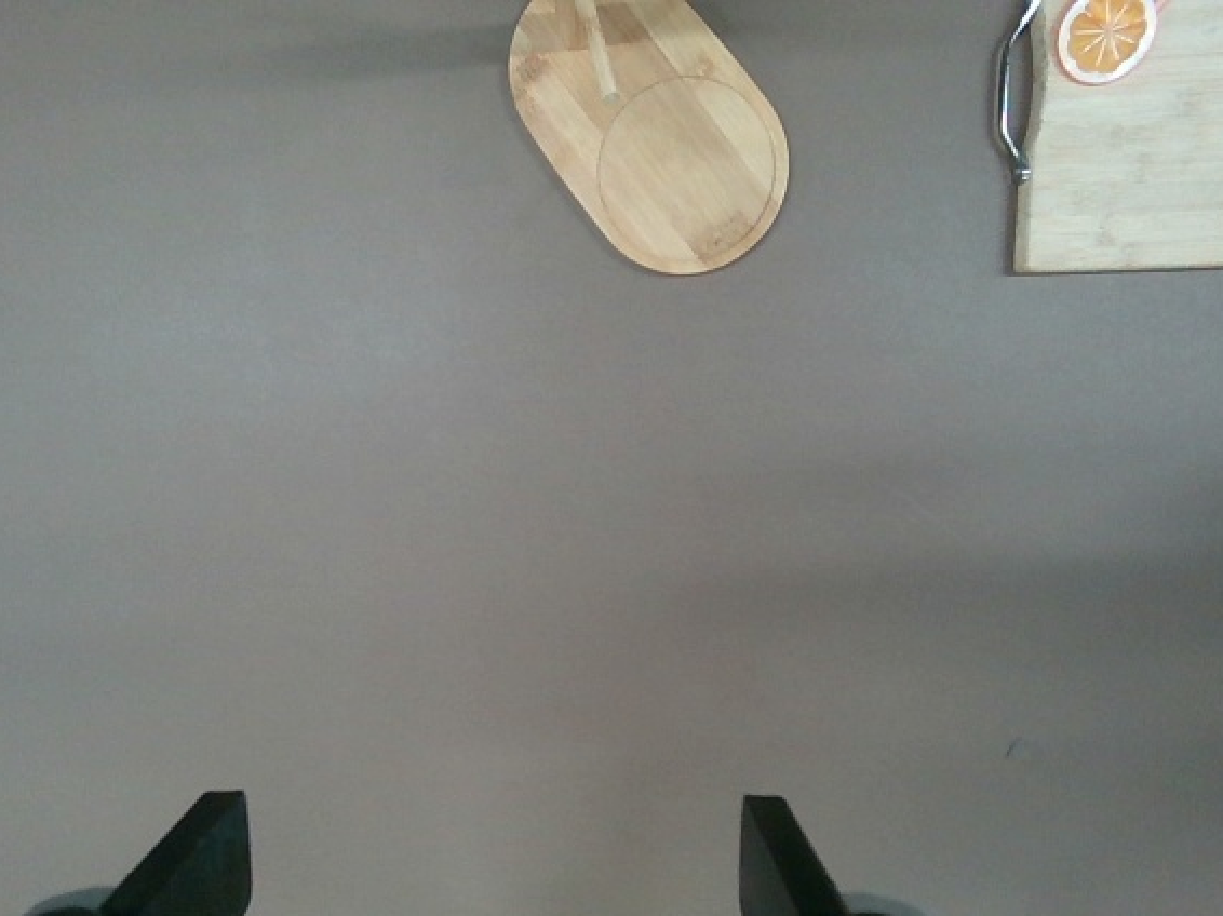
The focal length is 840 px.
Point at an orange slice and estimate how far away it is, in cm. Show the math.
Position in the image: (1105, 33)
Opposite edges: (1057, 42), (1150, 42)
Size in pixels = 1150 - 1057 = 93 px
Physical size ≈ 5.7 cm
Depth = focal length × physical size / size in pixels = 840 × 5.7 / 93 = 51.5 cm
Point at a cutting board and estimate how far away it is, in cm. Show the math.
Position in the image: (673, 152)
Opposite edges: (565, 182), (733, 56)
Size in pixels = √((733 - 565)² + (182 - 56)²) = 210 px
Physical size ≈ 13.8 cm
Depth = focal length × physical size / size in pixels = 840 × 13.8 / 210 = 55.2 cm
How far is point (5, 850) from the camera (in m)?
0.694
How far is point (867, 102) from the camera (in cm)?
56.5
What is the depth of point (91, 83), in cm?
58.4
